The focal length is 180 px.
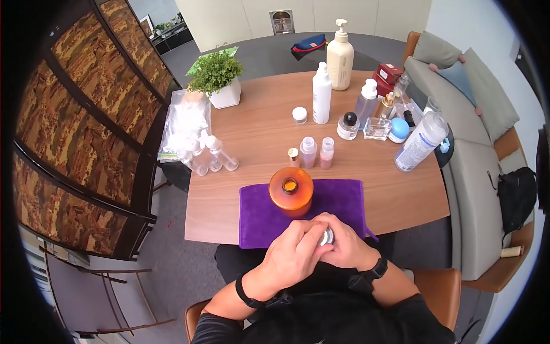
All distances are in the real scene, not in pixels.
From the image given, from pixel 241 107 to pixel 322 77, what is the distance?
313 millimetres

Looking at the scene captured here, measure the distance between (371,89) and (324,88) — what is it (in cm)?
10.8

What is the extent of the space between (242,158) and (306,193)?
0.854 ft

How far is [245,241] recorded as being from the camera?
1.229 ft

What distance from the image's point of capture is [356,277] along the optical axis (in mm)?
275

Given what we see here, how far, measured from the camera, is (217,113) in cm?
56.1

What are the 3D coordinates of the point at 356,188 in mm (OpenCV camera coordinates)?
(174, 44, 383)

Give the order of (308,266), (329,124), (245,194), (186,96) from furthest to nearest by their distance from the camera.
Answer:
(186,96), (329,124), (245,194), (308,266)

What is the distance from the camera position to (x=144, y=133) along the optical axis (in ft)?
3.38

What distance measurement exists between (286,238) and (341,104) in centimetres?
44.9

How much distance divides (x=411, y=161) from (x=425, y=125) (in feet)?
0.36

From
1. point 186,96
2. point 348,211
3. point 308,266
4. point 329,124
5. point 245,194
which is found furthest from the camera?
point 186,96

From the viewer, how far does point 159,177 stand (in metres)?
1.13

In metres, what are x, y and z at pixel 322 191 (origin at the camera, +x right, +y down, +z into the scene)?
(0.092, 0.051, 0.395)

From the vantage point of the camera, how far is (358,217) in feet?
1.18

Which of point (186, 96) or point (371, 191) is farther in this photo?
point (186, 96)

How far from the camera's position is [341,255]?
0.28 metres

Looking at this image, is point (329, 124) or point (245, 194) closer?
point (245, 194)

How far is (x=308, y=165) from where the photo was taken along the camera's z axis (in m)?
0.41

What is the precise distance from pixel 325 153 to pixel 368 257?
8.99 inches

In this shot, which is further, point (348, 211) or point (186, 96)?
point (186, 96)

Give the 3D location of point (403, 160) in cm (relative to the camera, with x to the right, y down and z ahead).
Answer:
(29.6, -2.3, 35.6)

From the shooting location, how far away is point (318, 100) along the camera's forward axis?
0.39 metres
